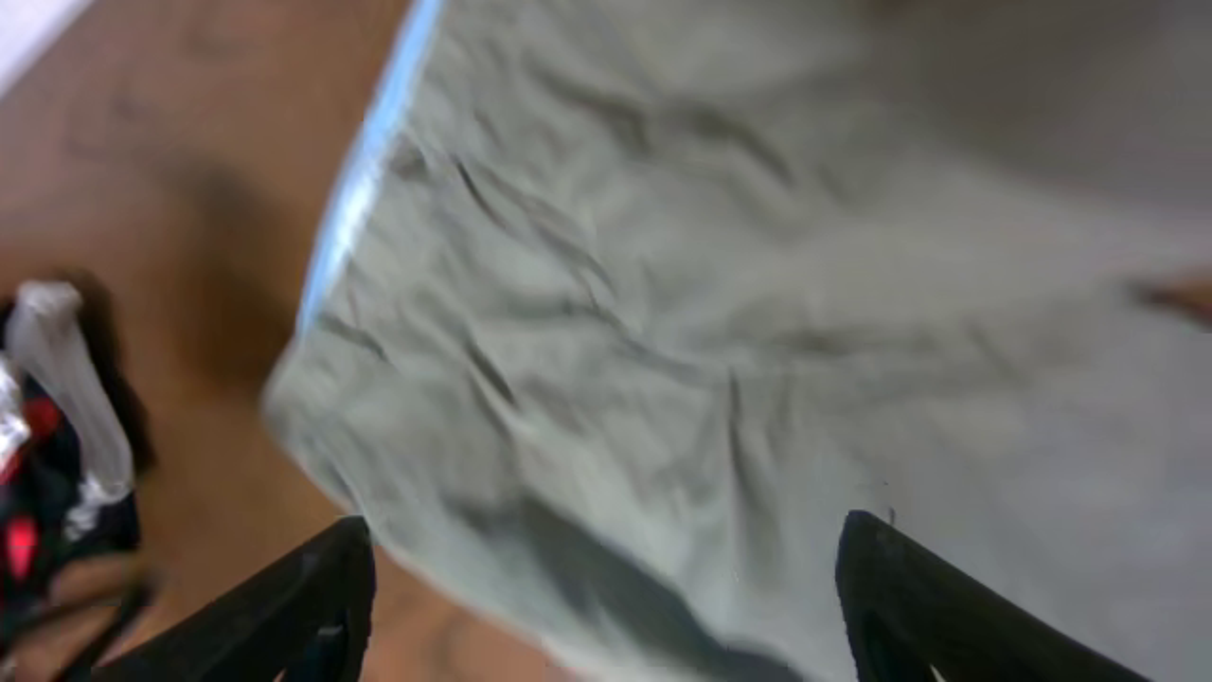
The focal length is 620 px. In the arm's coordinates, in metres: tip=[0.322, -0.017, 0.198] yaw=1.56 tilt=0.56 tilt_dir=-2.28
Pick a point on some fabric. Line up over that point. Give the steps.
Fabric: pixel (726, 313)
Going straight down, the gripper lands at: (798, 382)
Gap right in the image ≈ -0.034 m
Gap up in the image ≈ 0.031 m
Image right, in the arm's axes = (cos(yaw), sin(yaw)) = (cos(1.56), sin(1.56)) = (0.011, 1.000)
Image up, in the arm's axes = (-sin(yaw), cos(yaw)) = (-1.000, 0.011)
Move = gap right × image right + gap up × image up = -0.034 × (0.011, 1.000) + 0.031 × (-1.000, 0.011) = (-0.031, -0.034) m
Goal = tip + move = (0.322, -0.017) + (-0.031, -0.034) = (0.291, -0.051) m
Length of the move = √((-0.031)² + (-0.034)²) = 0.046 m
Lined up before the move (within 0.02 m)? 0.046 ≥ 0.02, so no
